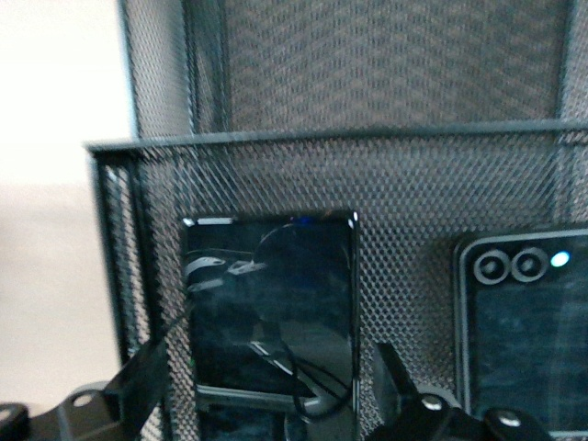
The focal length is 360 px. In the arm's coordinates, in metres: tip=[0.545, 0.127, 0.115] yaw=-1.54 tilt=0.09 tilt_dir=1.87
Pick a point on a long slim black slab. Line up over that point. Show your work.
Long slim black slab: at (268, 303)
Where the gripper would land: (272, 351)
Error right in the image ≈ 0.000 m
Error up in the image ≈ 0.025 m
Image right, in the arm's axes = (cos(yaw), sin(yaw)) = (cos(-1.54), sin(-1.54)) = (0.031, -1.000)
Image up, in the arm's axes = (-sin(yaw), cos(yaw)) = (1.000, 0.031)
Move = error right × image right + error up × image up = 0.000 × (0.031, -1.000) + 0.025 × (1.000, 0.031) = (0.025, 0.001) m
Goal = tip + move = (0.545, 0.127) + (0.025, 0.001) = (0.570, 0.128) m
Length of the move = √(0.025² + 0.001²) = 0.025 m
Lined up already (within 0.02 m)? 0.025 ≥ 0.02, so no
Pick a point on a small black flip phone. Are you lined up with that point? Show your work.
Small black flip phone: at (525, 322)
Where the gripper would land: (272, 351)
Error right in the image ≈ 0.101 m
Error up in the image ≈ 0.024 m
Image right, in the arm's axes = (cos(yaw), sin(yaw)) = (cos(-1.54), sin(-1.54)) = (0.031, -1.000)
Image up, in the arm's axes = (-sin(yaw), cos(yaw)) = (1.000, 0.031)
Move = error right × image right + error up × image up = 0.101 × (0.031, -1.000) + 0.024 × (1.000, 0.031) = (0.027, -0.100) m
Goal = tip + move = (0.545, 0.127) + (0.027, -0.100) = (0.572, 0.027) m
Length of the move = √(0.027² + (-0.100)²) = 0.104 m
Lined up (within 0.02 m)? 0.104 ≥ 0.02, so no
